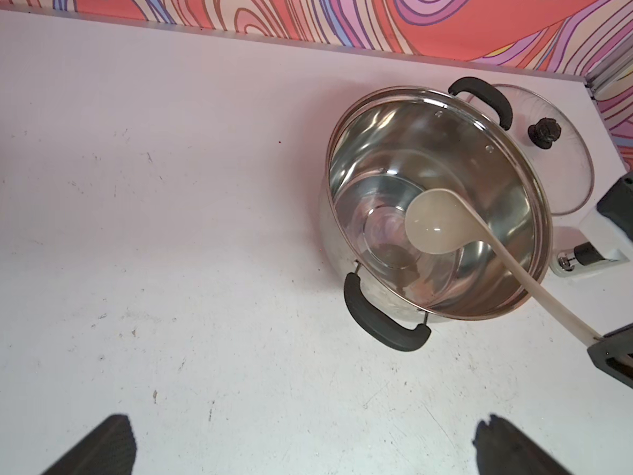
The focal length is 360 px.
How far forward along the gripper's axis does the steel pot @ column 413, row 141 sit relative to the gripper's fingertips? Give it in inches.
16.0 inches

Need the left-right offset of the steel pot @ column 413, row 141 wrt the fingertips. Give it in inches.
5.5 inches right

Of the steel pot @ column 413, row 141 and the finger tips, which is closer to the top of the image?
the steel pot @ column 413, row 141

